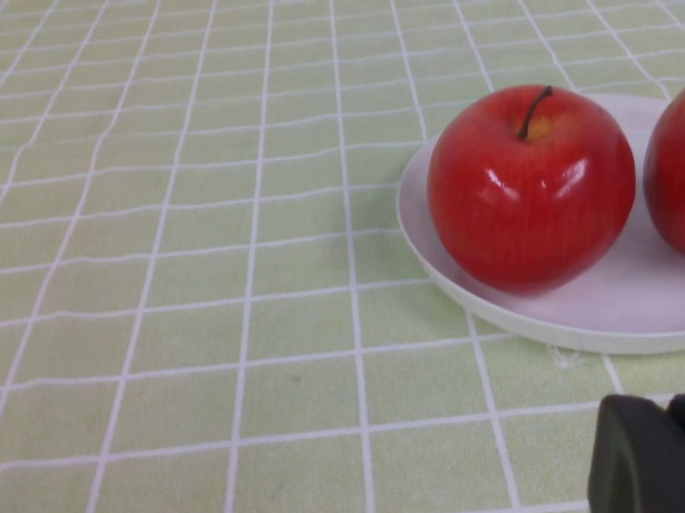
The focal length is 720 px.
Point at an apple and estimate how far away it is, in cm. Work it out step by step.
Position in the image: (531, 187)
Opposite edges: (455, 260), (605, 111)
Size in pixels = sqrt((605 - 455)**2 + (260 - 111)**2) = 211 px
True size ~ 8.1 cm
Distance = focal length * true size / size in pixels = 720 * 8.1 / 211 = 27.6 cm
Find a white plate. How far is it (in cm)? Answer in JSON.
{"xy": [619, 318], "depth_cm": 29.7}
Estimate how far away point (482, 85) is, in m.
0.460
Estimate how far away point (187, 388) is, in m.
0.292
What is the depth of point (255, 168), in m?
0.412
